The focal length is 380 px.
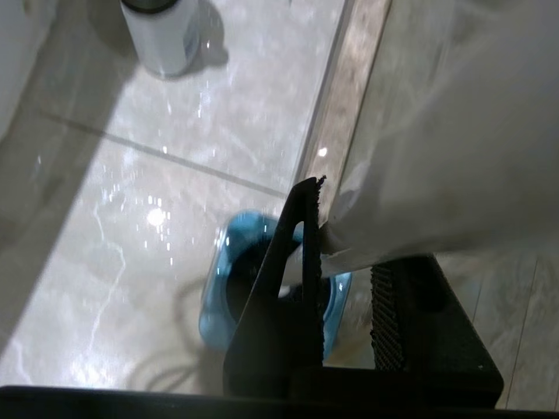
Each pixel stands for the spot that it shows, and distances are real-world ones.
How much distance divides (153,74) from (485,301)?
52.0 centimetres

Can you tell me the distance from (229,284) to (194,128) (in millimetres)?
250

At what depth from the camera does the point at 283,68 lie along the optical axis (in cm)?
48.8

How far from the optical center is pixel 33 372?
40.6 cm

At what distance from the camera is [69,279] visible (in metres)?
0.42

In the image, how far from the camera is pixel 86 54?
0.45 meters

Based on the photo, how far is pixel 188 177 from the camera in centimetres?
45.4

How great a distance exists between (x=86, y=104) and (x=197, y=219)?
18.5 cm

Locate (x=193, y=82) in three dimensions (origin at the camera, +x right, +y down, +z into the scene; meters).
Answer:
(-0.106, -0.159, 0.470)

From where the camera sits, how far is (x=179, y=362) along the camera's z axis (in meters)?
0.43

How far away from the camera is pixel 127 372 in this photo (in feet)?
1.38

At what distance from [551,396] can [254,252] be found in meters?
0.51

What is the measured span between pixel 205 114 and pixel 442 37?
331 millimetres

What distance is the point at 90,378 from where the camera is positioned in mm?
414

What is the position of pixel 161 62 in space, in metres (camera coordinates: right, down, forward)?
(-0.133, -0.167, 0.429)

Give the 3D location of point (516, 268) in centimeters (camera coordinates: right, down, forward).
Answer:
(33.5, 8.3, 49.8)

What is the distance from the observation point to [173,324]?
0.43m

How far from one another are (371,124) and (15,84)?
40.2cm
